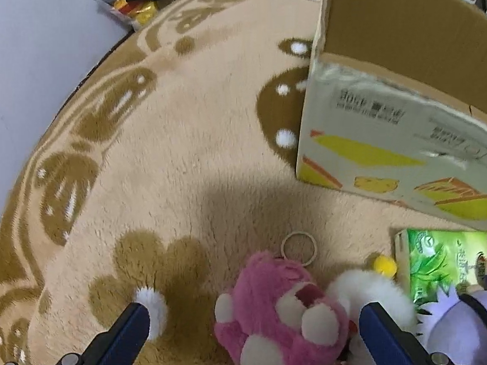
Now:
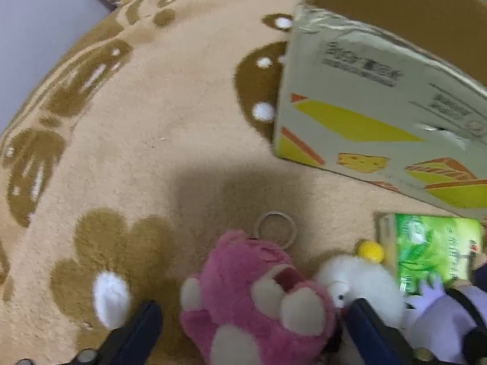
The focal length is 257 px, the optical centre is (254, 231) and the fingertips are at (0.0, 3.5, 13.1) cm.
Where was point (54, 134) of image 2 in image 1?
[86, 158]
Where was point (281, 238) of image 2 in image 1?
[304, 255]
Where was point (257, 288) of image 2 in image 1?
[281, 303]
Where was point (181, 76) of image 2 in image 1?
[205, 104]
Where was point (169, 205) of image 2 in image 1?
[202, 226]
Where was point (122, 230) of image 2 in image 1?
[158, 250]
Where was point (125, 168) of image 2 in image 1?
[159, 192]
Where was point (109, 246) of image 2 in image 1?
[147, 264]
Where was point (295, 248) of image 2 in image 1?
[316, 264]
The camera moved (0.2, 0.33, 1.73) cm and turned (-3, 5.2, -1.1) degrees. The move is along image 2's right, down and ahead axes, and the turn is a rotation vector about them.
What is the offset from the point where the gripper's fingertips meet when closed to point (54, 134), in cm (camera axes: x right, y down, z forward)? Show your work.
Same point in image 1: (86, 158)
Lens distortion: too large to triangulate
Depth ≈ 17.0 cm
Right of the camera ≈ -18.5 cm
Down from the camera ≈ -9.0 cm
Offset = (right, down, depth) − fingertips = (-18.5, -9.0, 17.0) − (0.0, 3.5, 13.1) = (-18.5, -12.5, 3.9) cm
Between the fingers? no
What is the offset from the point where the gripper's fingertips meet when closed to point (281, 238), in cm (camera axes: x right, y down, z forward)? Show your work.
Same point in image 1: (304, 255)
Lens distortion: small
With the camera's turn undone = (304, 255) rotated by (3, -5.2, 1.1) degrees = (280, 242)
Disparity in y = 242 − 238 = 4 px, too small to triangulate
Depth ≈ 15.3 cm
Right of the camera = (x − centre x) × depth / focal length = (281 − 254) × 15.3 / 257 = 1.6 cm
Down from the camera = (y − centre y) × depth / focal length = (238 − 231) × 15.3 / 257 = 0.4 cm
Offset = (right, down, depth) − fingertips = (1.6, 0.4, 15.3) − (0.0, 3.5, 13.1) = (1.6, -3.1, 2.2) cm
Between the fingers? no
